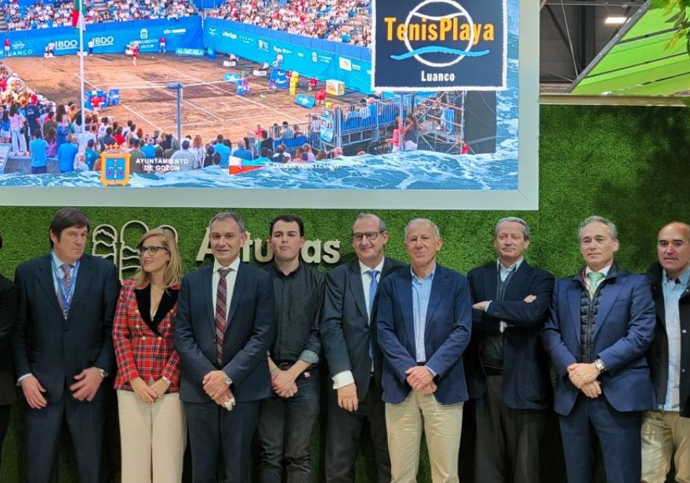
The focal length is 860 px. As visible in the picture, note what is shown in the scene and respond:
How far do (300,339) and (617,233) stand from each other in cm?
189

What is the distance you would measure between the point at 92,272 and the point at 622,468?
2.78 meters

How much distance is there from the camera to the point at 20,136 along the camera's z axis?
15.4 ft

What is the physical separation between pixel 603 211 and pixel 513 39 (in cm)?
109

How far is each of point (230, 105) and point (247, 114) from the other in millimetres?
108

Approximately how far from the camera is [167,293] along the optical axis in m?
4.31

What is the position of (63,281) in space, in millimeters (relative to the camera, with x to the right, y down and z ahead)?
(-1442, 206, 4334)

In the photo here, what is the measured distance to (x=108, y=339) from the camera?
4.35m

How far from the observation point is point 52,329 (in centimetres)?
427

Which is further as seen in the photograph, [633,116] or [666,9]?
[633,116]

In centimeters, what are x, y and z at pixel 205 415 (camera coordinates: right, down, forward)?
(-68, 84, 412)

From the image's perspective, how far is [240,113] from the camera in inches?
185

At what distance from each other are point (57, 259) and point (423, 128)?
2.06m

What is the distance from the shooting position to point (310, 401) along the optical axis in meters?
4.31

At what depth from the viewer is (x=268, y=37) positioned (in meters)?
4.75

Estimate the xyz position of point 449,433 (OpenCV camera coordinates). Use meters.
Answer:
(0.50, 0.92, 4.12)

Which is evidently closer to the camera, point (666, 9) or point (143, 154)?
point (666, 9)

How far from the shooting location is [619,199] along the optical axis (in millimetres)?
4915

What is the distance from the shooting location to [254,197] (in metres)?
4.67

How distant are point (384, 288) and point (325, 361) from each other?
22.9 inches

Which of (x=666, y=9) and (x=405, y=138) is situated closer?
(x=666, y=9)
